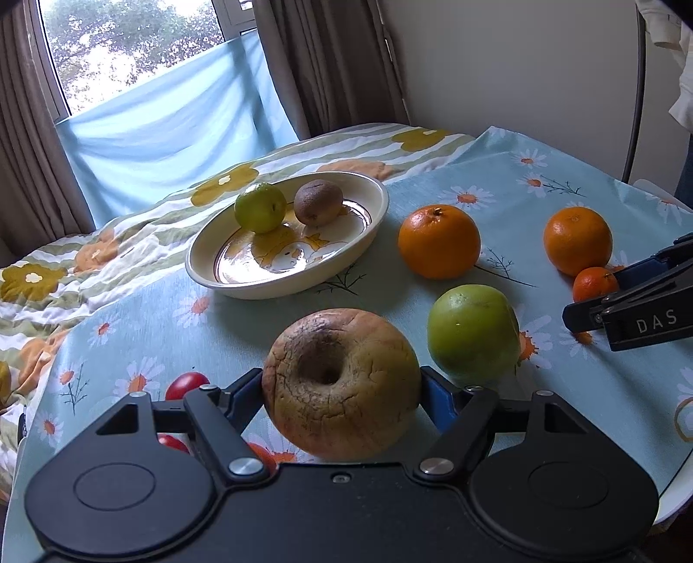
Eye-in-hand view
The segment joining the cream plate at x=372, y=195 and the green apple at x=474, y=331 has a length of 20.0 cm.
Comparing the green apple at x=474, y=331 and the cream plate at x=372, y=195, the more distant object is the cream plate.
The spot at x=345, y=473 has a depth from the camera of 6.2 cm.
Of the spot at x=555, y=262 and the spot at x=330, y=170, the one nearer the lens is the spot at x=555, y=262.
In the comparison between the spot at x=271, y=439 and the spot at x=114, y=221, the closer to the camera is the spot at x=271, y=439.
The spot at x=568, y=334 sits 17.2 cm from the camera.
